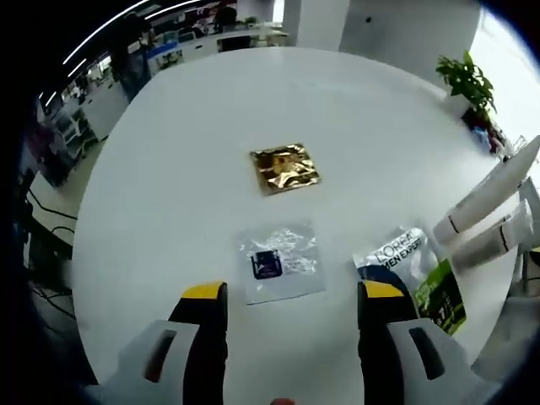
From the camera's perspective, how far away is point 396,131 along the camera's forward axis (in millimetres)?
256

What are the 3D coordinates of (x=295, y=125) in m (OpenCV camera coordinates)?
(0.012, -0.114, 0.228)

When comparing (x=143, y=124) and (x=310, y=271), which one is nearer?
(x=310, y=271)

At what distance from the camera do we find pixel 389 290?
80mm

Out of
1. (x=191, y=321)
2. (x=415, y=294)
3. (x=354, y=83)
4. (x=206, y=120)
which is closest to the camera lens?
(x=191, y=321)

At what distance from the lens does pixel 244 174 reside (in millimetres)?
179

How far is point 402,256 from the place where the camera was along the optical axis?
0.460 ft

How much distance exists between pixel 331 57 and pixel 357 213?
2.392 feet

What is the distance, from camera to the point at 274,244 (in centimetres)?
14.5

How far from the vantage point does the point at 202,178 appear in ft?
0.57

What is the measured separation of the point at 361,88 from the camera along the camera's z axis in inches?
13.69

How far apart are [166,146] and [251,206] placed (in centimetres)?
16.4

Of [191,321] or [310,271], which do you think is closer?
[191,321]

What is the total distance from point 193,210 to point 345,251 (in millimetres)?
145

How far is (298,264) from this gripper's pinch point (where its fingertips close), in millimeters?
19

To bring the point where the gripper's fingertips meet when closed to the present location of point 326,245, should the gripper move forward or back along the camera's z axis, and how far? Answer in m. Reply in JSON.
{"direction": "forward", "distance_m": 0.023}

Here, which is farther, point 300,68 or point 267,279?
point 300,68

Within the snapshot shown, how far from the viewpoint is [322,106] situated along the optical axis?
264mm

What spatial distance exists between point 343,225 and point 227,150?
153 mm

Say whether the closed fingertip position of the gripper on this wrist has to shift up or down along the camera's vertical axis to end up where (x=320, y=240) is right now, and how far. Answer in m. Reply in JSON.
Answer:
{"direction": "up", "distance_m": 0.023}

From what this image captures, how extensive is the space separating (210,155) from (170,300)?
0.16m

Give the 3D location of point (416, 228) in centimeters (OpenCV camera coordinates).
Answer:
(14.4, 2.2, 16.0)

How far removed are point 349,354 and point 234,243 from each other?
5.37 inches

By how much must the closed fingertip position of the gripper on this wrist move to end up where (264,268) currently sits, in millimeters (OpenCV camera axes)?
(-15, -3, 11)

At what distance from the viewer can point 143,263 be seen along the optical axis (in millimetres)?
123

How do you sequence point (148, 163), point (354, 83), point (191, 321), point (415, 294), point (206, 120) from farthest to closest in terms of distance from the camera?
point (354, 83) > point (206, 120) > point (148, 163) > point (415, 294) > point (191, 321)

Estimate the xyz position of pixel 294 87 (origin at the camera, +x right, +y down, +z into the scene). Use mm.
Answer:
(14, -242, 300)
